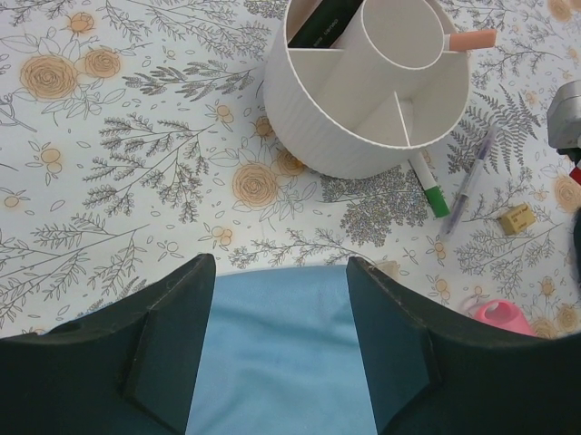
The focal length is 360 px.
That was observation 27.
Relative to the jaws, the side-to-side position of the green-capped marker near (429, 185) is 14.3 cm to the right.
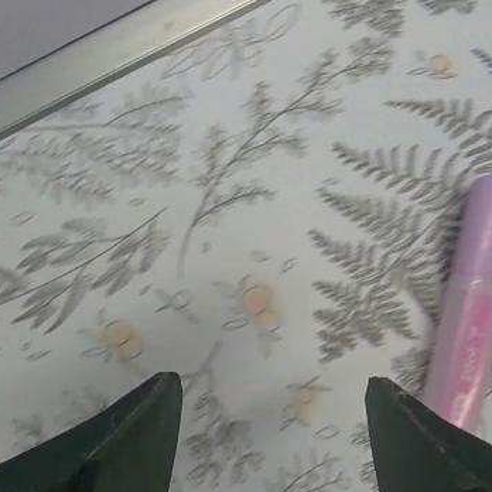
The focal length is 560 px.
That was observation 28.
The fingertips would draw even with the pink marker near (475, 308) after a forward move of 5.7 cm.
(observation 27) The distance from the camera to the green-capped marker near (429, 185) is 34.5 cm.
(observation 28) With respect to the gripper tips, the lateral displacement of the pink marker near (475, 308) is 7.7 cm to the right.
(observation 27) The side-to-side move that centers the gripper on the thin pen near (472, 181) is 19.1 cm to the right.
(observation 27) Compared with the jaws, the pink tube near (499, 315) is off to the right.
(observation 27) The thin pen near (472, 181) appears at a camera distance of 35.8 cm.
